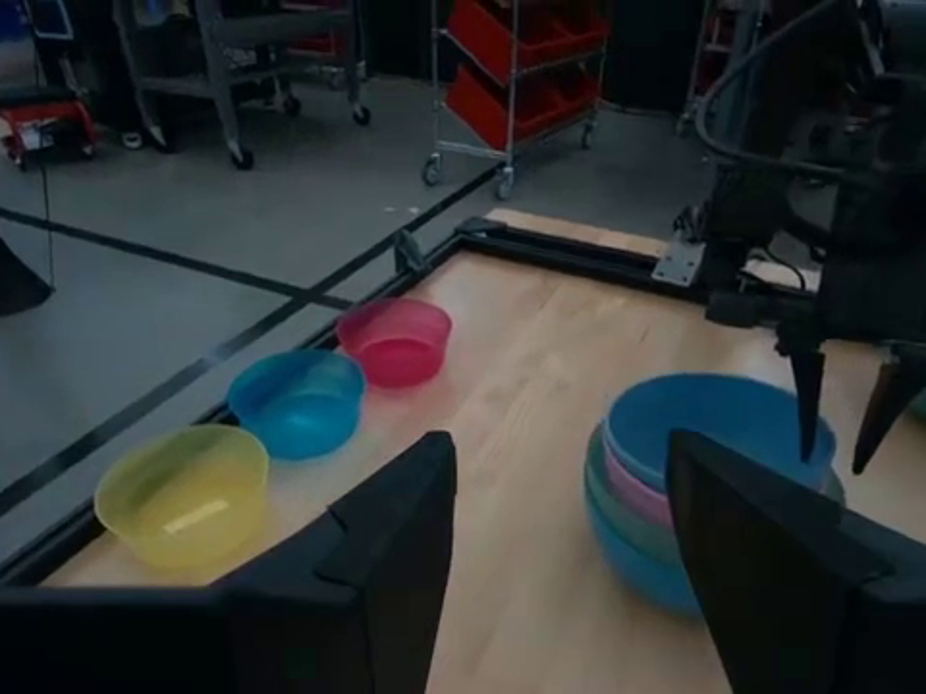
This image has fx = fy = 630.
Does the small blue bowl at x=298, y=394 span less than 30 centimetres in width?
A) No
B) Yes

B

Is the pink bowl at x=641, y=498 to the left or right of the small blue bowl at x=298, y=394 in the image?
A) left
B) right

B

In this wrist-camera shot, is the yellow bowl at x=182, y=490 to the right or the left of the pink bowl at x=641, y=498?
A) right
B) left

B

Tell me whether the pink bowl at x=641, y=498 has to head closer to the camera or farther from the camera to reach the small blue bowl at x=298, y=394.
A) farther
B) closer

A

